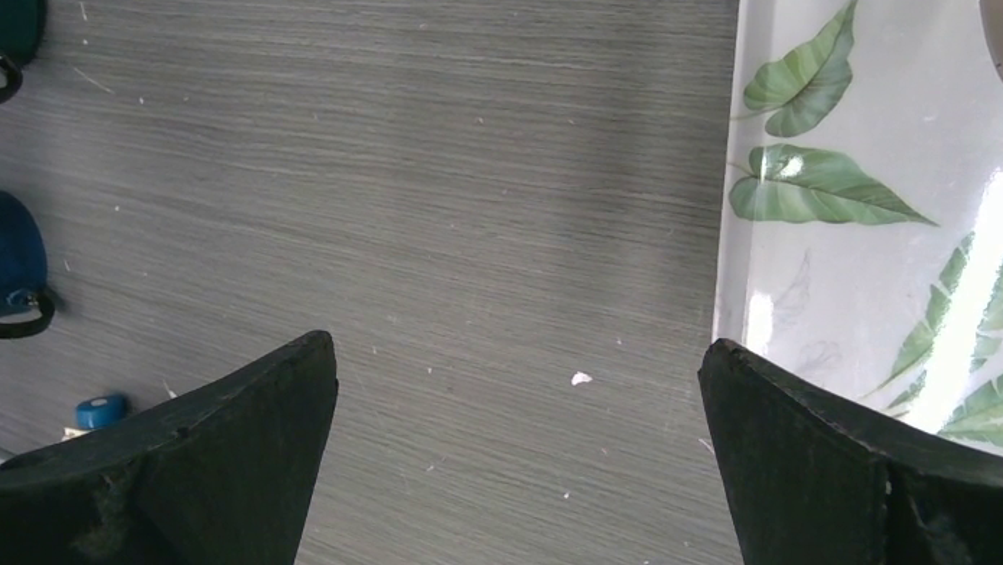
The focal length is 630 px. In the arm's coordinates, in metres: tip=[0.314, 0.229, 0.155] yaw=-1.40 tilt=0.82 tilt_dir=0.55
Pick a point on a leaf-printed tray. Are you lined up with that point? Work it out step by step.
Leaf-printed tray: at (934, 259)
Where the gripper would land if lowered vertically: (637, 277)
Error right in the image ≈ 0.113 m
Error up in the image ≈ 0.013 m
Image right, in the arm's axes = (cos(yaw), sin(yaw)) = (cos(-1.40), sin(-1.40)) = (0.170, -0.985)
Image up, in the arm's axes = (-sin(yaw), cos(yaw)) = (0.985, 0.170)
Move = error right · image right + error up · image up = 0.113 · (0.170, -0.985) + 0.013 · (0.985, 0.170) = (0.032, -0.109) m
Target = tip + move = (0.314, 0.229) + (0.032, -0.109) = (0.346, 0.120) m
Distance to move = √(0.032² + (-0.109)²) = 0.114 m
Lined up (within 0.02 m)? 0.114 ≥ 0.02, so no
